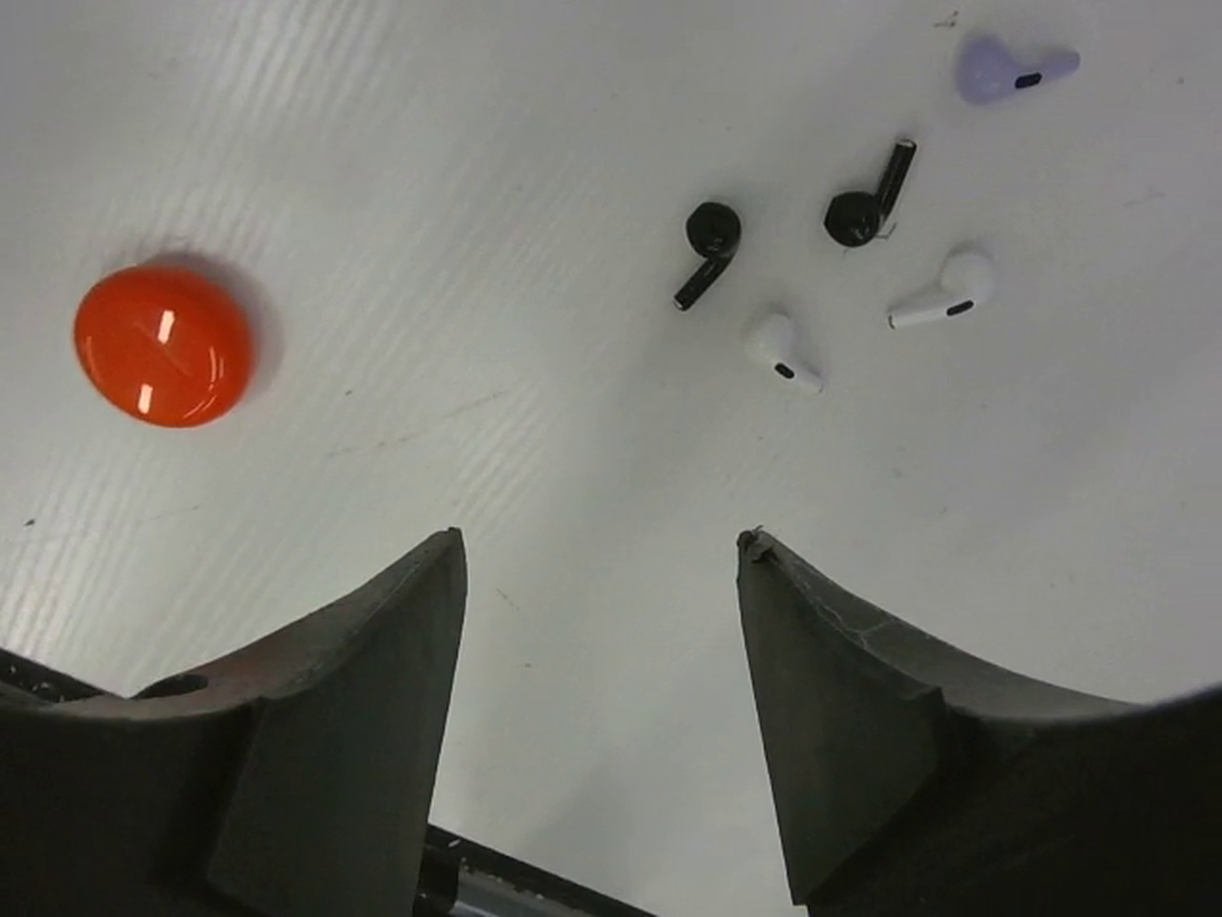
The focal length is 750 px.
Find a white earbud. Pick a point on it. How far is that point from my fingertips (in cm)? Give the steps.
Where the fingertips would meet: pixel (601, 545), depth ≈ 14.9 cm
White earbud: pixel (969, 276), depth ≈ 22.6 cm
Ahead = object depth − fingertip depth = 22.6 − 14.9 = 7.7 cm
Right of the fingertips ≈ 11.1 cm
Down from the fingertips ≈ -7.3 cm
Straight-line distance = √(ahead² + right² + down²) = √(7.7² + 11.1² + (-7.3)²) = 15.4 cm
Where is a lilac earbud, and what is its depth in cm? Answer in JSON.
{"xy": [990, 75], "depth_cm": 20.0}
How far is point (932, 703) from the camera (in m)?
0.066
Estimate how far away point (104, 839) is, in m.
0.047
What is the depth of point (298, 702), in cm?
6.9
